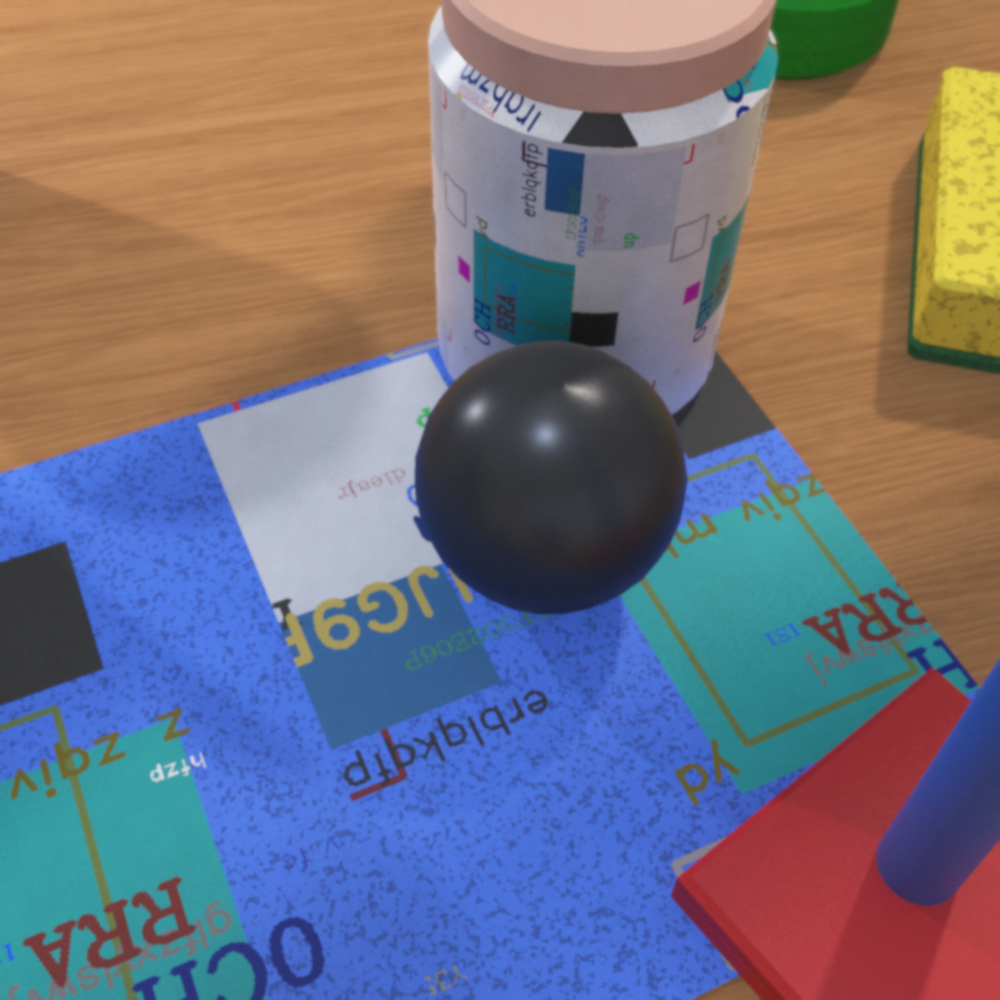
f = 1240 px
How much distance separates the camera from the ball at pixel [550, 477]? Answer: 0.271 m
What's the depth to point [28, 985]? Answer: 0.260 m
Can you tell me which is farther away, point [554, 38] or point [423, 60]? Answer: point [423, 60]
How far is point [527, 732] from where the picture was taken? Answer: 0.298 m
